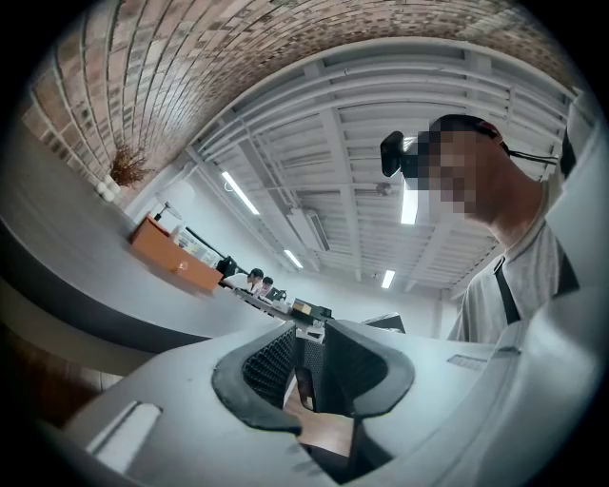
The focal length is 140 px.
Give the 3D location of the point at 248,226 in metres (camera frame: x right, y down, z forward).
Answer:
(-1.571, -0.497, 3.736)

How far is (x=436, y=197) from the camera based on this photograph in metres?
1.69

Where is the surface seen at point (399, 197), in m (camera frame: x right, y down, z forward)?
(1.503, -0.776, 2.032)

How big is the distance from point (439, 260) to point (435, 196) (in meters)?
1.63

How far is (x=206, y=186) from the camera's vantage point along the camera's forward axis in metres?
3.14

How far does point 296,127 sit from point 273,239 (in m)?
3.23

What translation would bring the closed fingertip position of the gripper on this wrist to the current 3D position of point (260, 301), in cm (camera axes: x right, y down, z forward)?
(-52.3, 58.3, 138.6)

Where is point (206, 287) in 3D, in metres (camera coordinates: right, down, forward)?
(-0.257, 0.110, 0.319)

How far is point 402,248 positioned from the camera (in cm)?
284.7

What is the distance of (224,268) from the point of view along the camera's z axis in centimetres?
203.7

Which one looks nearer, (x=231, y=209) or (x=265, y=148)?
(x=265, y=148)

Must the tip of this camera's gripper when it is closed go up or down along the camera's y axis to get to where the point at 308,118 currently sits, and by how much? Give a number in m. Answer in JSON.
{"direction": "up", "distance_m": 1.770}

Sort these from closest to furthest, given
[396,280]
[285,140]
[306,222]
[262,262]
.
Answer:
[285,140], [306,222], [396,280], [262,262]

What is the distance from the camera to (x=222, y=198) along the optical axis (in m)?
3.06

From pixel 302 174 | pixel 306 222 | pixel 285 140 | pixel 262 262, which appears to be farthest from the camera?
pixel 262 262

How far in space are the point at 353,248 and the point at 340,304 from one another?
6.107 feet

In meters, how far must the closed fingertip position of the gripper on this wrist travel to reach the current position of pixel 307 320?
1.28

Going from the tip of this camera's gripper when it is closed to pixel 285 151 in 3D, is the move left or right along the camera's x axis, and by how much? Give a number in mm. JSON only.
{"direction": "left", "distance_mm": 357}

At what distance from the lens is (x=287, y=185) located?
8.736ft

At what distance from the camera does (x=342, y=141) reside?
1.61 m

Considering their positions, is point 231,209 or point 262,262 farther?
point 262,262

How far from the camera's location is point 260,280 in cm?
215.2

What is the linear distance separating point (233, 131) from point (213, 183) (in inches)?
58.20

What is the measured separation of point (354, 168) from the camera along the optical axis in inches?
78.84

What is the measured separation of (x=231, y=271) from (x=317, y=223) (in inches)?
75.71

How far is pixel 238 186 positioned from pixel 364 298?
4.36 metres

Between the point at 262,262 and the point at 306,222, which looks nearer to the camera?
the point at 306,222
